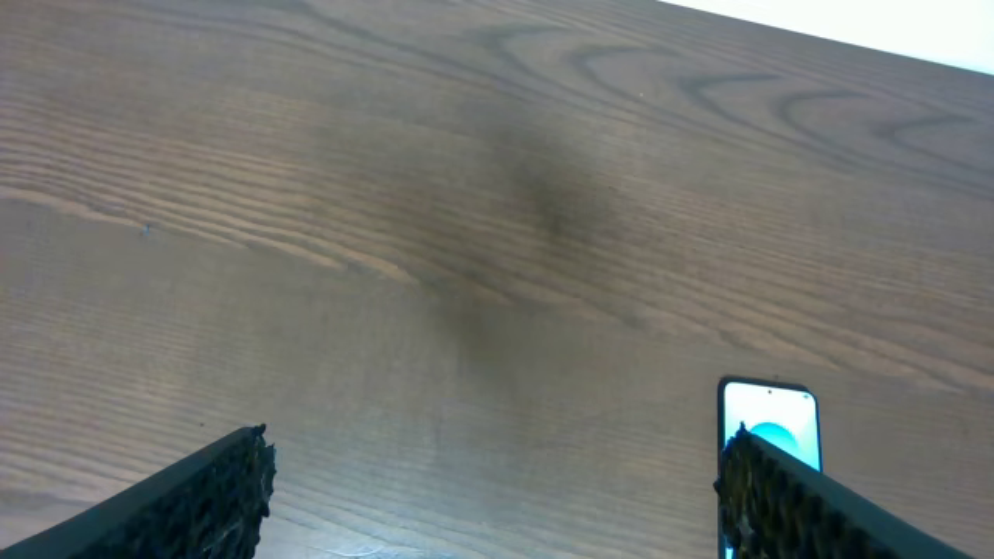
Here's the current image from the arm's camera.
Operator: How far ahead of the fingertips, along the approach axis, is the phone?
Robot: around 22.8 centimetres
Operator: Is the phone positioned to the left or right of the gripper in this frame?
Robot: right
